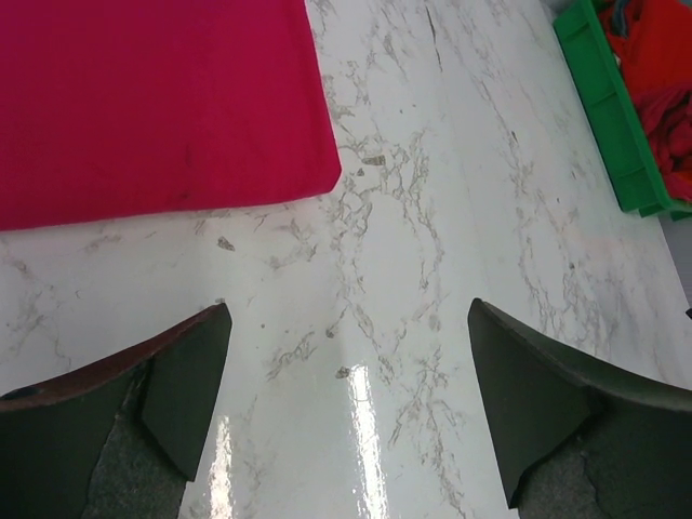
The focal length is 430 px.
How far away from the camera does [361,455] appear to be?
0.251 meters

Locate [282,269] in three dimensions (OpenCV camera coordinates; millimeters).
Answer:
(-42, 5, 257)

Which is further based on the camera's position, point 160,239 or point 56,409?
point 160,239

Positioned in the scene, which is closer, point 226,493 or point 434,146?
point 226,493

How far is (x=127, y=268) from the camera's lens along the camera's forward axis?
20.6cm

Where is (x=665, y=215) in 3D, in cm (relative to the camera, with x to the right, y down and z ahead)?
(54.2, -7.9, 72.6)

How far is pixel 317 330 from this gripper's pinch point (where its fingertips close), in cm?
11.3

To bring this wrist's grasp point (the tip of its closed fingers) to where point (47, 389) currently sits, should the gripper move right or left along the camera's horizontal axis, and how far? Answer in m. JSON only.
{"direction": "left", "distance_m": 0.054}

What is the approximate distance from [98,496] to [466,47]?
21.05 inches

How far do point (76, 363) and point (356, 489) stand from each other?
0.161 metres

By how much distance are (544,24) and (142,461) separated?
80.0 centimetres

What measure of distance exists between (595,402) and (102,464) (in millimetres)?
87

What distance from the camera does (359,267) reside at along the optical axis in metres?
0.293

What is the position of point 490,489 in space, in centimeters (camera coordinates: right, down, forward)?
(9.9, 16.4, 30.2)

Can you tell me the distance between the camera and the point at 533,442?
0.320ft

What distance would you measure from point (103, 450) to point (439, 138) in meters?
0.377

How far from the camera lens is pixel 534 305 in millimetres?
407

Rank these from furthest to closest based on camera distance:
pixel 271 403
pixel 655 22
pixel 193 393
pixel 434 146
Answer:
pixel 655 22, pixel 434 146, pixel 271 403, pixel 193 393

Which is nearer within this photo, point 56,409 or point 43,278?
point 56,409

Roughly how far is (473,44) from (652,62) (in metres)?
0.310

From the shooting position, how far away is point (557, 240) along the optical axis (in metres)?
0.475

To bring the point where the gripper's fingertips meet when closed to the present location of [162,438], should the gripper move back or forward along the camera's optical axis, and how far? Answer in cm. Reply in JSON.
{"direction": "back", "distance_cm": 5.3}

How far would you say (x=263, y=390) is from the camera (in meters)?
0.227

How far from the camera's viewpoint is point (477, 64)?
0.491m

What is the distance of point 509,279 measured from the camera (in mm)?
396

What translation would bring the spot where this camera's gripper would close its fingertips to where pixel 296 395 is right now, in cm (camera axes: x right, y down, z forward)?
(-2.9, 5.7, 8.9)

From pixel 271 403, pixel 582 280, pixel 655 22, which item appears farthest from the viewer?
pixel 655 22
